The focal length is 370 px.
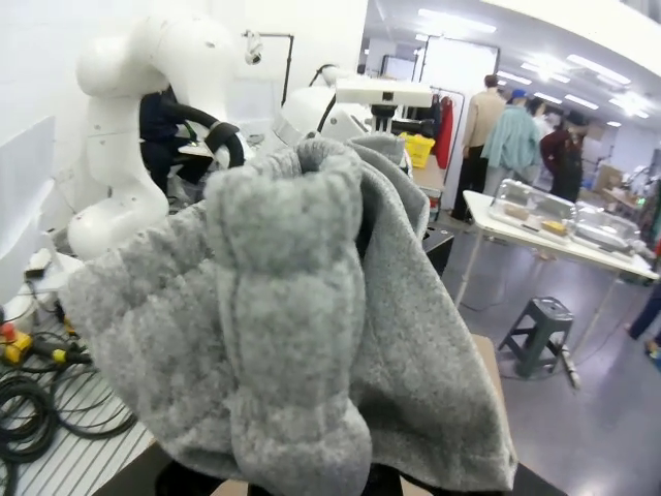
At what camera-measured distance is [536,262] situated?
3488 mm

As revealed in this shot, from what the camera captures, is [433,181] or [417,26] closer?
[433,181]

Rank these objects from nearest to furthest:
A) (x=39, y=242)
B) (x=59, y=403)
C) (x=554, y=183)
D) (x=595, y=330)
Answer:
(x=59, y=403) → (x=39, y=242) → (x=595, y=330) → (x=554, y=183)

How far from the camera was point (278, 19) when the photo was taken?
3.231 metres

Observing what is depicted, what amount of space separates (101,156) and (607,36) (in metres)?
4.126

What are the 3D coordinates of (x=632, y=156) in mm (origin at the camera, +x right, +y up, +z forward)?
(4897, 1652, 4462)

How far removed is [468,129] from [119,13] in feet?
12.046

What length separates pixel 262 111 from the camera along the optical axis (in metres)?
2.361

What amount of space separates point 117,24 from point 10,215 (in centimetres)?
276.8

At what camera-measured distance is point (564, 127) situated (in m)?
3.095

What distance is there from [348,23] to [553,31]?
7.352 feet

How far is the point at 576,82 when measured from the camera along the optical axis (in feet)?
14.914

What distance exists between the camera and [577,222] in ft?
5.349

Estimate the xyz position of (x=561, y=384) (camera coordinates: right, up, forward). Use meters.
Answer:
(1.421, -0.776, 1.900)

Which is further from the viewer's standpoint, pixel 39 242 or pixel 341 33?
pixel 341 33

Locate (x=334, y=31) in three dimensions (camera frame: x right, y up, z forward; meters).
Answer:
(0.040, 2.364, 3.401)

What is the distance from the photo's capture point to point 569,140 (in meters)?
3.045

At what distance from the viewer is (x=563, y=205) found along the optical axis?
1619 millimetres

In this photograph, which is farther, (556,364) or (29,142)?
(556,364)

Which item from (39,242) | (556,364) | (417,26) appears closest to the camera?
(39,242)

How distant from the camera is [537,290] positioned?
2.962 metres

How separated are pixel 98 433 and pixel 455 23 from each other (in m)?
5.471

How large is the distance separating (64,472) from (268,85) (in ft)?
7.839
